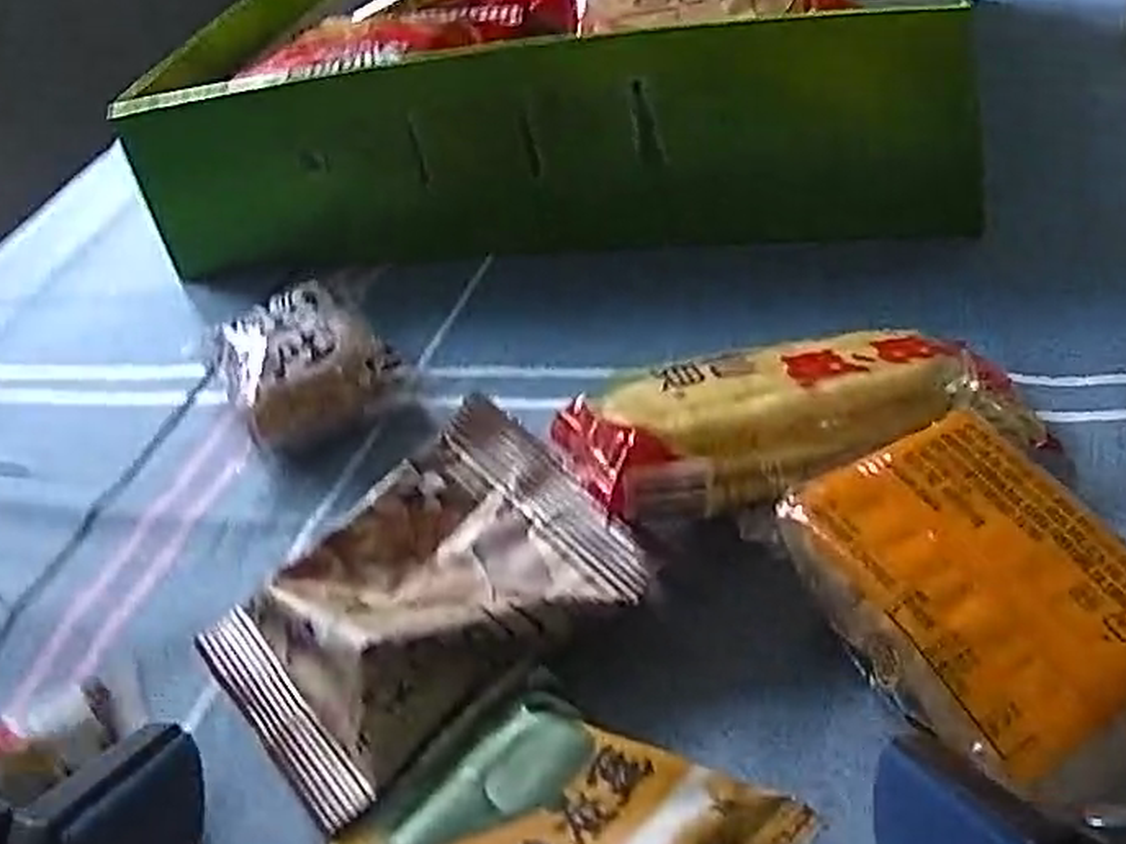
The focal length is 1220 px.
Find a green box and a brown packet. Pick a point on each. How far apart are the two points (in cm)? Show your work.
Green box: pixel (838, 123), depth ≈ 31.4 cm
Brown packet: pixel (465, 566), depth ≈ 24.6 cm
Difference in the image plane ≈ 14.7 cm
Depth difference = 31.4 - 24.6 = 6.8 cm
Total distance = √(difference in the image plane² + depth difference²) = √(14.7² + 6.8²) = 16.2 cm
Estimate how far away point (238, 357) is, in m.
0.323
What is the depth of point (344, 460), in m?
0.311
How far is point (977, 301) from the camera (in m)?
0.299
